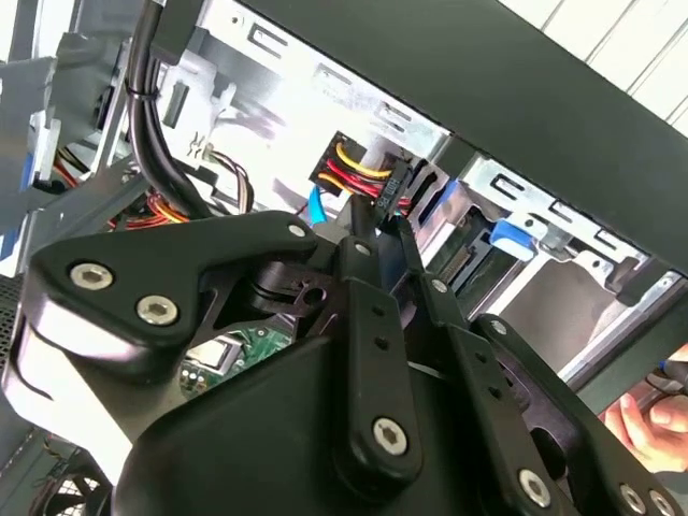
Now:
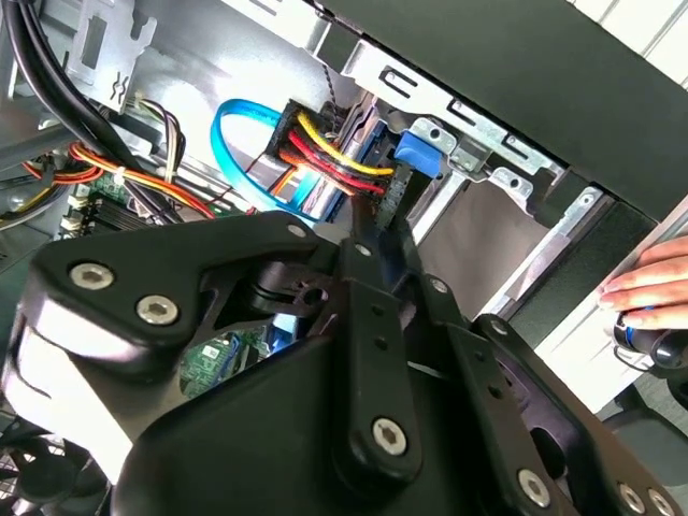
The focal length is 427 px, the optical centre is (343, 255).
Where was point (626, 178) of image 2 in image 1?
out of view
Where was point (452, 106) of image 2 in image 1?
[552, 207]
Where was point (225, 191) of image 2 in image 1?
hidden
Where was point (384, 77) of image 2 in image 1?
[494, 183]
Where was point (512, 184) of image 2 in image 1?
[594, 264]
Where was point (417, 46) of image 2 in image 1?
[530, 161]
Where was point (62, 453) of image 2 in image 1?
hidden
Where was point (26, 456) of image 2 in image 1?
[86, 480]
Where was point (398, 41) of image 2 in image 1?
[514, 157]
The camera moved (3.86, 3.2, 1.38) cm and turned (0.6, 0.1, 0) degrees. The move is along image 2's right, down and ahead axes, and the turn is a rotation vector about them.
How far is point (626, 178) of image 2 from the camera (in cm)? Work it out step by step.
In image 1: out of view, so can't triangulate
Estimated depth ≈ 14.0 cm
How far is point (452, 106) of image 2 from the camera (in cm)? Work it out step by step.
In image 1: (552, 207)
Lens distortion: small
With the camera's turn undone = (552, 207) rotated by (-0.6, -0.1, 0) degrees = (551, 212)
Shift in y = 212 - 106 = 106 px
Pixels from centre = 212 - 255 = -43 px
Depth = (focal length × move down - pixels from centre × move ahead) / shift = (427 × 3.2 - (-43) × 1.38) / 106 = (1366.4 - (-59.34)) / 106 = 1425.74 / 106 = 13.5 cm
